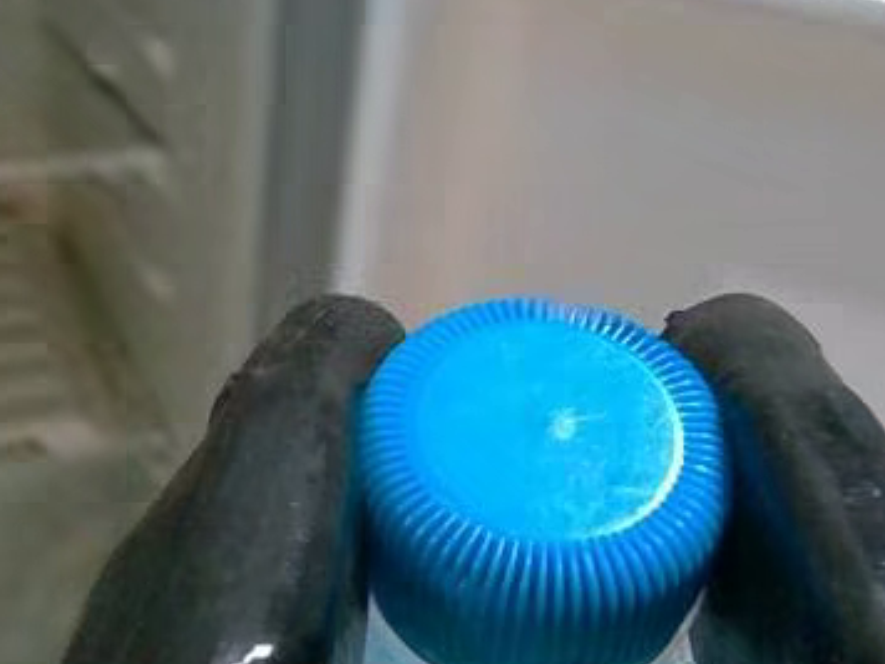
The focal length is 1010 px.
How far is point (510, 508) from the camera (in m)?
0.072
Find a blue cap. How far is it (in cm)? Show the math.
Pixel: (540, 441)
Edges: (366, 497), (724, 497)
Size in pixels = 724 − 366 = 358 px
Physical size ≈ 2.7 cm
Distance from the camera = focal length × physical size / size in pixels = 1010 × 2.7 / 358 = 7.6 cm
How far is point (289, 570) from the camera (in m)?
0.062
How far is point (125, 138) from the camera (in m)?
0.529
